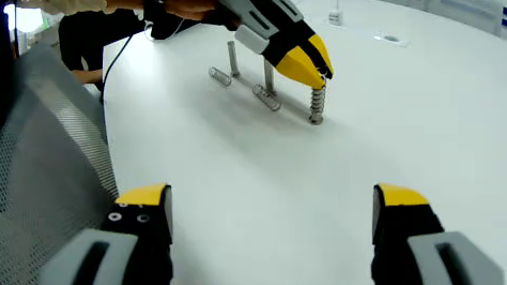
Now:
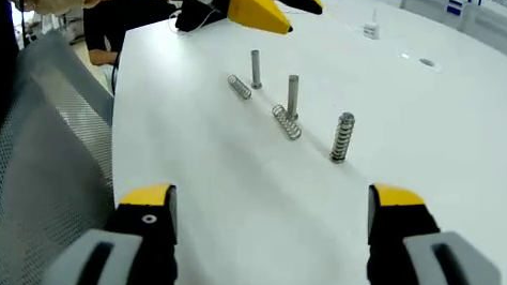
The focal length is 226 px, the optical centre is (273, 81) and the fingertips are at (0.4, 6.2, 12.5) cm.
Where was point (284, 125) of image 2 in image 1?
[265, 101]
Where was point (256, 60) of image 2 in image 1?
[232, 50]
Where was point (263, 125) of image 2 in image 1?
[246, 105]
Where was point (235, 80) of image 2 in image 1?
[215, 72]
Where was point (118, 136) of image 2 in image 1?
[111, 139]
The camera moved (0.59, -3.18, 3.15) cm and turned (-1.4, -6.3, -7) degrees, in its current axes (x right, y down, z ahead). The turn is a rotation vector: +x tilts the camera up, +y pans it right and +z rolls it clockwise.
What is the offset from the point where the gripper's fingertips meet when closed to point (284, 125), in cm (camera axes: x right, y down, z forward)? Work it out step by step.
Same point in image 1: (265, 101)
Lens distortion: small
With the camera's turn undone = (265, 101) rotated by (1.4, 6.3, 7) degrees = (288, 96)
Shift in y = 96 - 125 = -29 px
Pixels from centre = 96 - 81 = 15 px
Depth = (focal length * move down - pixels from centre * move ahead) / shift = (226 * (-3.18) - 15 * 3.15) / (-29) = (-718.68 - 47.25) / (-29) = -765.93 / (-29) = 26.4 cm
Right of the camera = (x - centre x) * depth / focal length = (284 - 273) * 26.4 / 226 = 1.3 cm
Down from the camera = (y - centre y) * depth / focal length = (125 - 81) * 26.4 / 226 = 5.1 cm
Offset = (right, down, depth) - fingertips = (1.3, 5.1, 26.4) - (0.4, 6.2, 12.5) = (0.9, -1.1, 13.9) cm
Between the fingers? no
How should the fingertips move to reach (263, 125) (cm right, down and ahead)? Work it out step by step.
Same point in image 1: (246, 105)
Lens distortion: small
With the camera's turn undone = (246, 105) rotated by (1.4, 6.3, 7) degrees = (269, 97)
Shift in y = 97 - 125 = -28 px
Pixels from centre = 97 - 81 = 16 px
Depth = (focal length * move down - pixels from centre * move ahead) / shift = (226 * (-3.18) - 16 * 3.15) / (-28) = (-718.68 - 50.4) / (-28) = -769.08 / (-28) = 27.5 cm
Right of the camera = (x - centre x) * depth / focal length = (263 - 273) * 27.5 / 226 = -1.2 cm
Down from the camera = (y - centre y) * depth / focal length = (125 - 81) * 27.5 / 226 = 5.4 cm
Offset = (right, down, depth) - fingertips = (-1.2, 5.4, 27.5) - (0.4, 6.2, 12.5) = (-1.6, -0.8, 15.0) cm
Between the fingers? no
